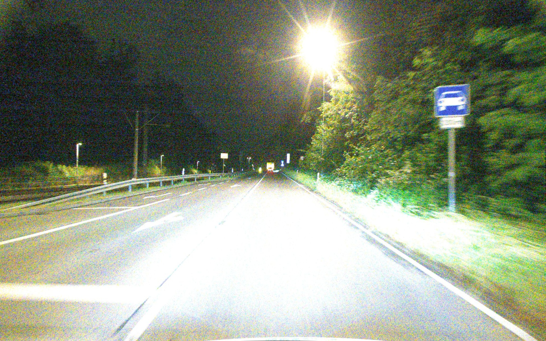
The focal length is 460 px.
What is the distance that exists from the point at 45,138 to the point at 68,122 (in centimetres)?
822

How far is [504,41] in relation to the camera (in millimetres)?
9451

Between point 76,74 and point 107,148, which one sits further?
point 107,148

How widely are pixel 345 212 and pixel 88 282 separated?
1054cm

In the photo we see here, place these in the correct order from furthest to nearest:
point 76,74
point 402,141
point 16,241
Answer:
point 76,74 → point 402,141 → point 16,241

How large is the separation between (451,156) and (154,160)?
70.9 meters

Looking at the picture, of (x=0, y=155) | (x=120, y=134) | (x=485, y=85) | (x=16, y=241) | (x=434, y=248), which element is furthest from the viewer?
(x=120, y=134)

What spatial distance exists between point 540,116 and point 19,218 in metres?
13.3

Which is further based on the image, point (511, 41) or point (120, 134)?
point (120, 134)

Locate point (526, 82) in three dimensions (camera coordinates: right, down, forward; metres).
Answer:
(4.55, -1.48, 8.38)

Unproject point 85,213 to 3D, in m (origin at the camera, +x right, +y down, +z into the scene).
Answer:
(-6.23, 1.43, 14.91)

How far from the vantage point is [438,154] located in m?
13.0

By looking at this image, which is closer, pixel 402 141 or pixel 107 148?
pixel 402 141

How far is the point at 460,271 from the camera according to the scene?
21.7ft

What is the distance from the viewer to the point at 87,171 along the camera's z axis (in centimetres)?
5101

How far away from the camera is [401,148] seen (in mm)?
16911

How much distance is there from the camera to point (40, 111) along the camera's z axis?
58.4 metres

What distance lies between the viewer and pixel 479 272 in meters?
6.31

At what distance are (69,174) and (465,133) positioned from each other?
4326 centimetres

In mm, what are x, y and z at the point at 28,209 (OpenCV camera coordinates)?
(-8552, 1361, 15742)

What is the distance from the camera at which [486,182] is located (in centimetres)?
1044

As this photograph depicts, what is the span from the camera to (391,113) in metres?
17.1

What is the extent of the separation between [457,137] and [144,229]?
7.99 m
